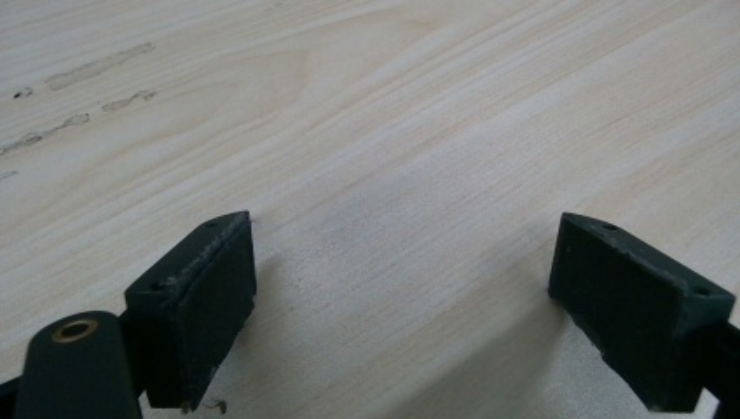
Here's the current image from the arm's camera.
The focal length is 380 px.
1. what is distance of the spot at (199, 248) to the camera
(in centimeters) Reply in plain English.
It's 7.4 cm away.
2. From the camera, how far is the spot at (505, 255) (centimeters)? Reply in plain English.
I'd say 11.2 cm.
3. What's the extra depth of the spot at (301, 82) beyond the spot at (508, 240) (centimeters)? Reply in plain English.
Depth difference is 3.0 cm.
4. How far back from the lens is the spot at (655, 194) (centimeters)? Reply in plain English.
Approximately 12.1 cm.
5. Has the spot at (255, 398) got more than 17 cm of space between it and the camera? Return a boolean.
False
6. The spot at (199, 248) from the spot at (301, 82), distance (centimeters)? Reply in plain English.
approx 9.1 cm
